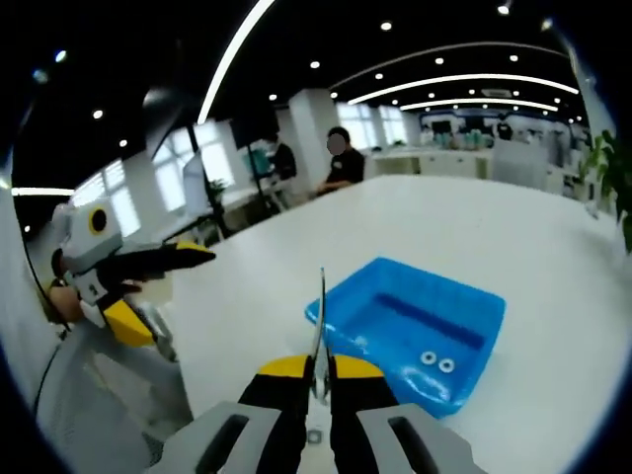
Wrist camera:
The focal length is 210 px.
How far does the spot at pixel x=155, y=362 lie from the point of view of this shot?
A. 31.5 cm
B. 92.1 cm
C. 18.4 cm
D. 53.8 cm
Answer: C
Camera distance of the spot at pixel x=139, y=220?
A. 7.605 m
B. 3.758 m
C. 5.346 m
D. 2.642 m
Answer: D
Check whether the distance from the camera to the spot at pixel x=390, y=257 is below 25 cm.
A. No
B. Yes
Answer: A
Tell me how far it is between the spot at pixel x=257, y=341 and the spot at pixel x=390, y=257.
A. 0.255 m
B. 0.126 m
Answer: A
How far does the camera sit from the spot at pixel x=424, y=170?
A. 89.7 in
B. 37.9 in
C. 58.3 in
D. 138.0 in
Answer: A
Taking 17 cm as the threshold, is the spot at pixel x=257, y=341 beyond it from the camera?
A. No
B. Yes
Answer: B
